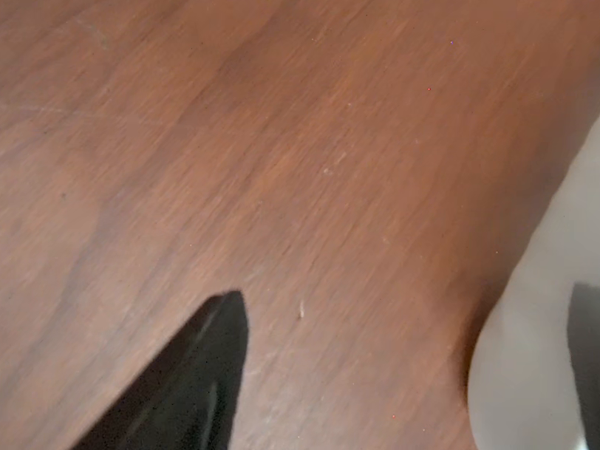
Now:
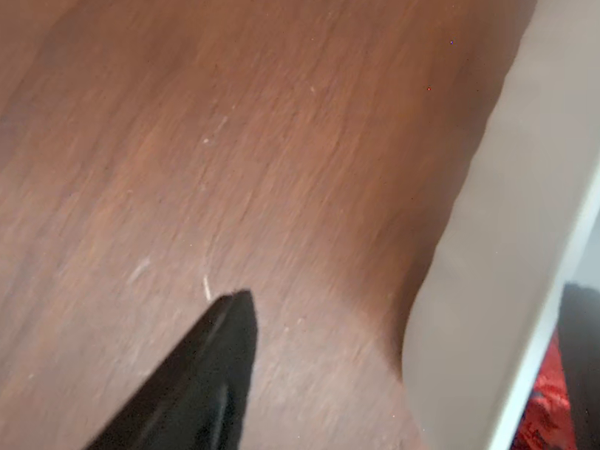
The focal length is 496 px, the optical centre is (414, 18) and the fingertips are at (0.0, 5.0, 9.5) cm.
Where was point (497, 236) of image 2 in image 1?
[544, 308]
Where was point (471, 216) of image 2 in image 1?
[525, 285]
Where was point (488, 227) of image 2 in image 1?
[538, 298]
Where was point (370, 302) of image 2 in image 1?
[431, 350]
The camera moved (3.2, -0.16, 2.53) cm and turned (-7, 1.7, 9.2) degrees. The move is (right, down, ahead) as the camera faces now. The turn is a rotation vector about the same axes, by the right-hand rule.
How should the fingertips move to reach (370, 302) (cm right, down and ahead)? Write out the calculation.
Match in image 1: (431, 350)
Lens distortion: small
Corrected for the turn = (431, 350) rotated by (7, -1.7, -9.2) degrees = (460, 263)
Parallax in x = 460 - 370 = 90 px
Pixels from centre = 460 - 414 = 46 px
Depth = (focal length * move right - pixels from centre * move ahead) / parallax = (496 * 3.2 - 46 * 2.53) / 90 = (1587.2 - 116.38) / 90 = 1470.82 / 90 = 16.3 cm
Right of the camera: about -1.4 cm
Down from the camera: about 8.8 cm
Offset = (right, down, depth) - fingertips = (-1.4, 8.8, 16.3) - (0.0, 5.0, 9.5) = (-1.4, 3.8, 6.8) cm
Between the fingers? no
